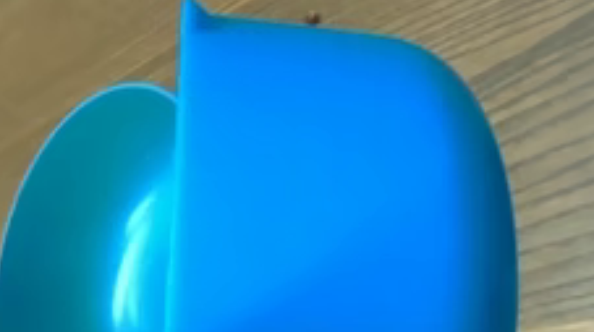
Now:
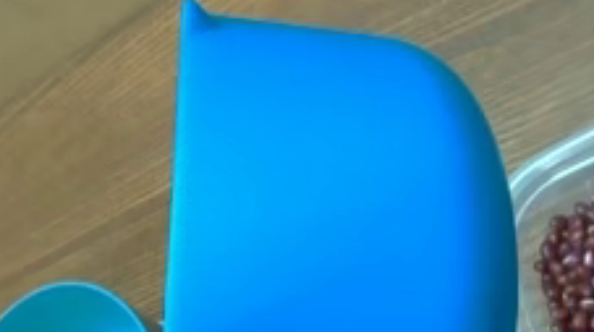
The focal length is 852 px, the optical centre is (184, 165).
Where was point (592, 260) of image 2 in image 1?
out of view
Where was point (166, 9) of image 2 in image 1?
out of view
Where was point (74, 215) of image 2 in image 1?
[160, 30]
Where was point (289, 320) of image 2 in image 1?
moved
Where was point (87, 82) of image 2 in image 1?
out of view
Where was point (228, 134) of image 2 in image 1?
moved
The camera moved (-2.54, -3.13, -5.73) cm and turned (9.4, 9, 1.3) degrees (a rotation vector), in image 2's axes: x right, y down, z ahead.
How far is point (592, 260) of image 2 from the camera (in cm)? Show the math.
Same point in image 1: out of view, so can't triangulate
Depth ≈ 32.0 cm
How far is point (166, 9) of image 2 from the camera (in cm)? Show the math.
Same point in image 1: out of view, so can't triangulate
Depth ≈ 62.1 cm
